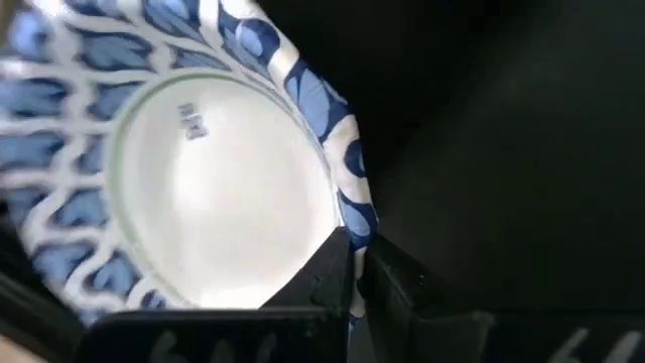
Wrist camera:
Question: Camera-wise, the point at (x=112, y=200) or the point at (x=402, y=98), which is closer?
Answer: the point at (x=402, y=98)

Question: Camera-wise, the point at (x=91, y=214) or the point at (x=58, y=44), which is closer?
Answer: the point at (x=58, y=44)

Question: distance from the point at (x=112, y=200) to the point at (x=275, y=197)? [mm]
Answer: 89 millimeters

Question: Measure how far the point at (x=387, y=185) and the point at (x=33, y=146) are from each other. [mm]
Answer: 167 millimeters

Question: Length of the straight line joining the point at (x=58, y=44) and the point at (x=91, y=214)? [mm]
Answer: 81 millimeters

